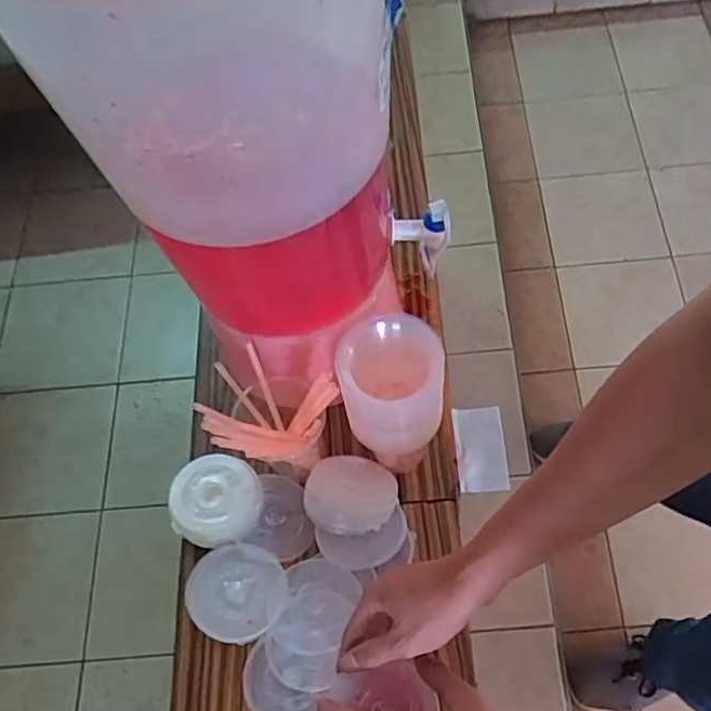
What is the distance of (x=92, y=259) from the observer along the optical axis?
1.681m

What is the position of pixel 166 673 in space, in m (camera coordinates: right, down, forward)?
(-0.352, 0.602, 1.179)

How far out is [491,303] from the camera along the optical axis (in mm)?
1527

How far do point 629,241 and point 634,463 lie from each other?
139.4 cm

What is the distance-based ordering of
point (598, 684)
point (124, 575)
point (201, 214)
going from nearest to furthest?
point (201, 214), point (598, 684), point (124, 575)

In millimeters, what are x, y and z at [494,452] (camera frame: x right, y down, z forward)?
(288, 206, 1295)

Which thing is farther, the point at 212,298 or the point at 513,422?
the point at 513,422

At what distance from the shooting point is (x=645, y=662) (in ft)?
3.532

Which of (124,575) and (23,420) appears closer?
(124,575)

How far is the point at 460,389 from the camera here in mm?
1390

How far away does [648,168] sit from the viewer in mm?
1747

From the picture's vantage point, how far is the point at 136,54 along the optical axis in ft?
1.224

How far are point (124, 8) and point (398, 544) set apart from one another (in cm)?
49.2

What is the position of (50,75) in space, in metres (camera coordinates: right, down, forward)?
(-0.169, -0.153, 0.406)

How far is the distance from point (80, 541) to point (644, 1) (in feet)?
7.156

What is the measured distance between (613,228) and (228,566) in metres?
1.400

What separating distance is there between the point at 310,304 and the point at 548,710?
0.847 metres

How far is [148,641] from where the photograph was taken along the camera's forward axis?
1201 mm

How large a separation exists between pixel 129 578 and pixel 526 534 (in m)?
1.032

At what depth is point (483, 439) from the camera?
4.307 ft

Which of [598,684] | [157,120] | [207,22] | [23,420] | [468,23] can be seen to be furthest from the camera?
[468,23]

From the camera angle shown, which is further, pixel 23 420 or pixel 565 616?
pixel 23 420

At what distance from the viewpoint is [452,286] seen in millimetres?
1509
